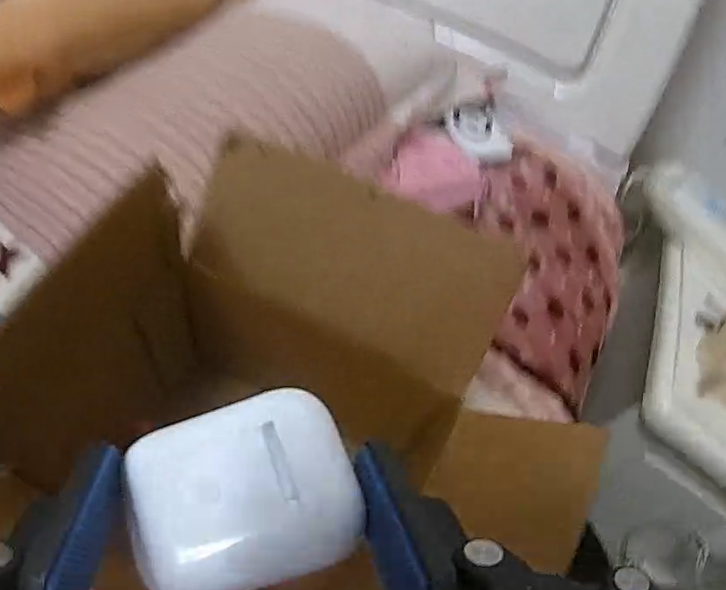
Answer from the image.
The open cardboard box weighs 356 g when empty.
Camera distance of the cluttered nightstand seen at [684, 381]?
428 millimeters.

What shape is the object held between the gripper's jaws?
It is a rectangle with rounded corners.

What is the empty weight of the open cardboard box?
356 g

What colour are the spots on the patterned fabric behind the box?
The spots are dark red.

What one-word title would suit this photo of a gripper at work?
Unboxing

